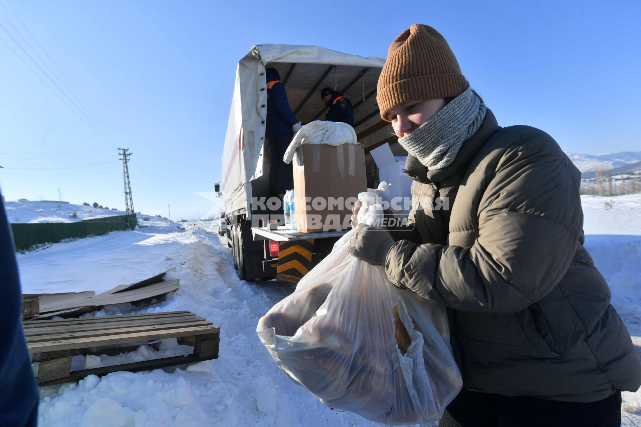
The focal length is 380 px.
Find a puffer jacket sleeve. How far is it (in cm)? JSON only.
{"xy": [505, 236], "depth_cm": 80.5}
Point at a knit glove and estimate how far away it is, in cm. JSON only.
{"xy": [370, 244], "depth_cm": 104.2}
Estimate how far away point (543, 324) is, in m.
0.883
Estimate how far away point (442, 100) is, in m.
1.003
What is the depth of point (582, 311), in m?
0.878
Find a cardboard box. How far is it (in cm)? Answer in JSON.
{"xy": [327, 185], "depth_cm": 240.2}
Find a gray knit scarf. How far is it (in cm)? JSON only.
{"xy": [446, 131], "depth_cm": 97.3}
